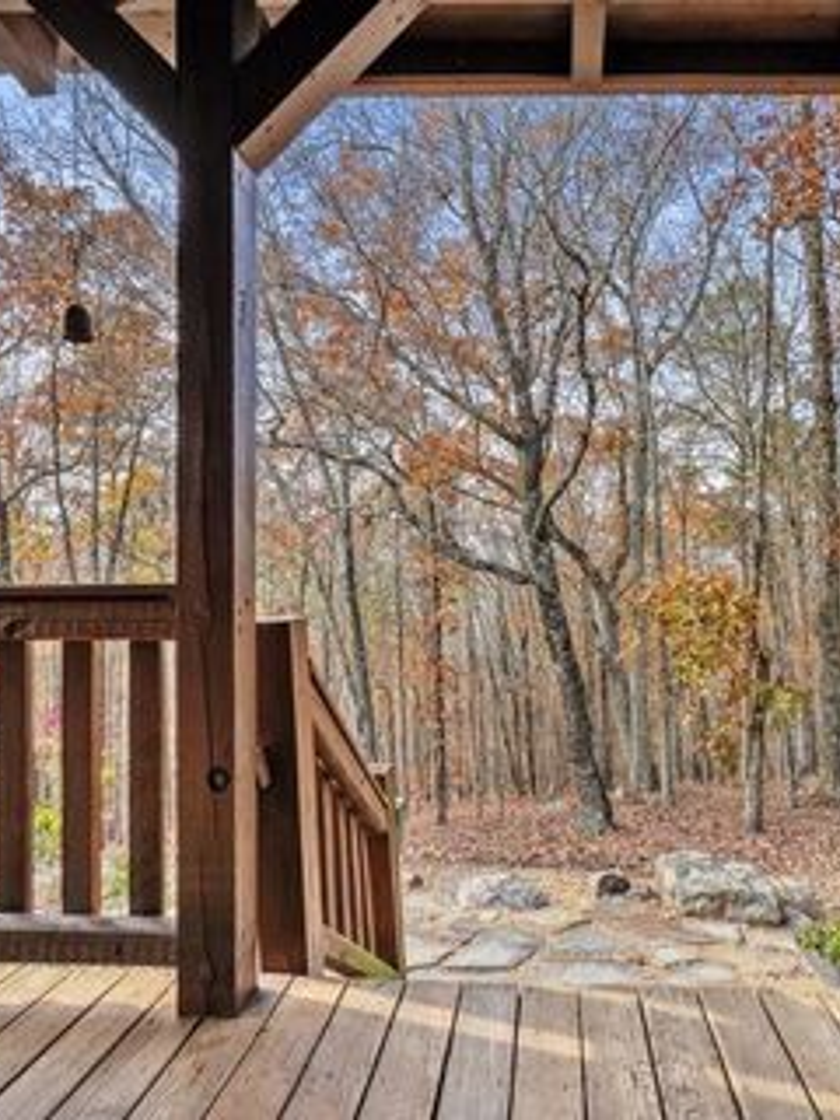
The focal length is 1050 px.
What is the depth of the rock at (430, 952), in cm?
555.9
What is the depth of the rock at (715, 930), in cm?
583.2
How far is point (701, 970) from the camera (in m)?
5.180
